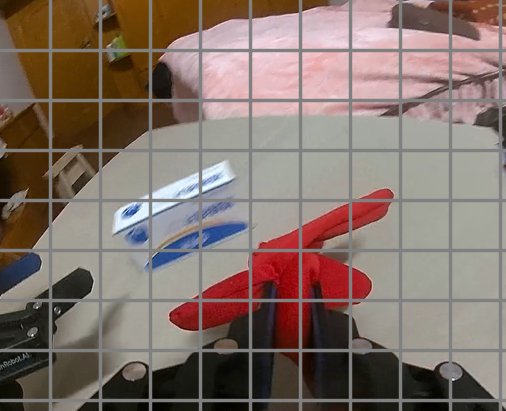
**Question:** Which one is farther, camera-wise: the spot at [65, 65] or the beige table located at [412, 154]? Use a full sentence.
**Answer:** Looking at the spot at [65, 65] and the beige table located at [412, 154], the one further back is the spot at [65, 65].

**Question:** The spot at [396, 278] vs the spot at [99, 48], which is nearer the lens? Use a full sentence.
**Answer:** Out of the spot at [396, 278] and the spot at [99, 48], closest to the camera is the spot at [396, 278].

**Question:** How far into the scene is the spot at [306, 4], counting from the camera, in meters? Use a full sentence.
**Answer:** The spot at [306, 4] lies at roughly 2.78 meters from the camera.

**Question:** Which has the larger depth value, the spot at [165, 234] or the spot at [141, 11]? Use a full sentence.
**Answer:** Of the spot at [165, 234] and the spot at [141, 11], the one sitting further away is the spot at [141, 11].

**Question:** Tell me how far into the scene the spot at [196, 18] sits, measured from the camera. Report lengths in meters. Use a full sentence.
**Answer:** The distance from the camera to the spot at [196, 18] is 2.53 meters.

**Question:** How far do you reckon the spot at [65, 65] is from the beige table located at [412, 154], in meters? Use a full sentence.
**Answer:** Taking depth into account, the spot at [65, 65] and the beige table located at [412, 154] are 3.72 meters apart.

